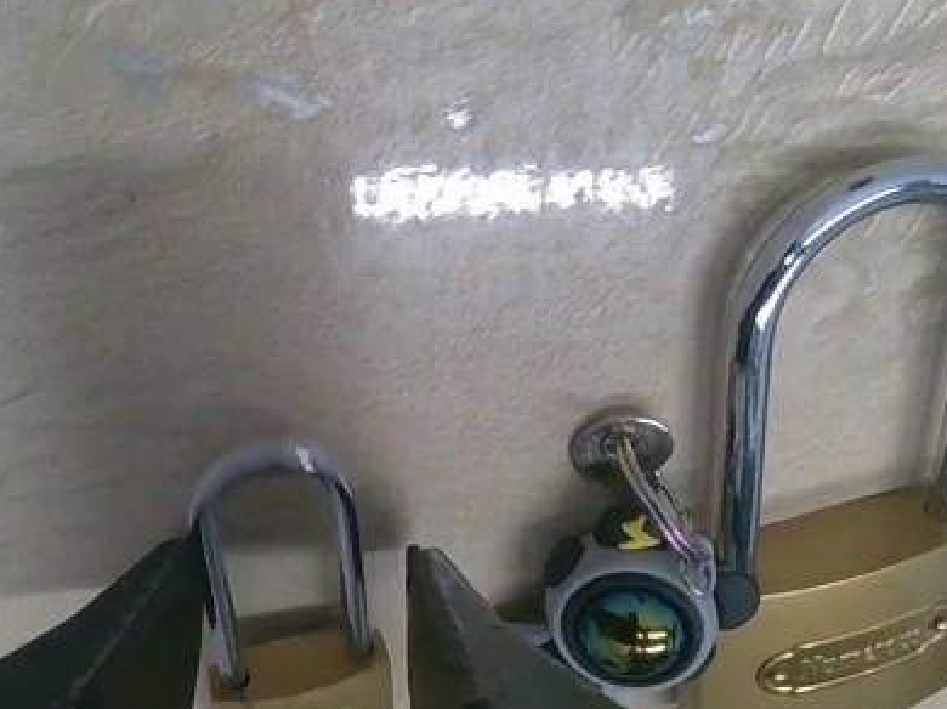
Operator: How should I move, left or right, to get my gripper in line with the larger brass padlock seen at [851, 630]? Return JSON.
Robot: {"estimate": "right"}
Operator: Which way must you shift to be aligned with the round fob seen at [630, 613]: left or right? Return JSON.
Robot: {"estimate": "right"}
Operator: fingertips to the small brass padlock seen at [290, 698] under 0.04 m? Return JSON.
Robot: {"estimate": true}
